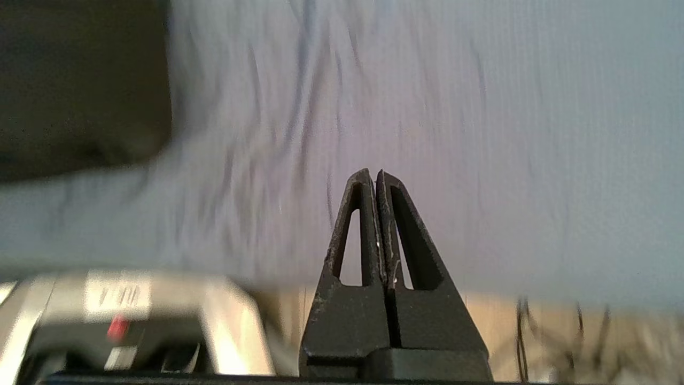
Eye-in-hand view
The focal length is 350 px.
The bed seen at (x=480, y=133) and the surface at (x=362, y=37): distance? Give it in centimeters.
Estimated: 14.4 cm.

What's the distance to the surface at (x=486, y=18) from the camera position? Give it in centimeters.
It's roughly 33.6 cm from the lens.

dist the surface at (x=650, y=199) to the surface at (x=95, y=241)? Give it in centimeters.
It comes to 53.4 cm.

Is the bed seen at (x=480, y=133) more distant from the camera than 15 cm?
yes

Say the depth of the surface at (x=539, y=153). Give it in centimeters.
33.4 cm, roughly.

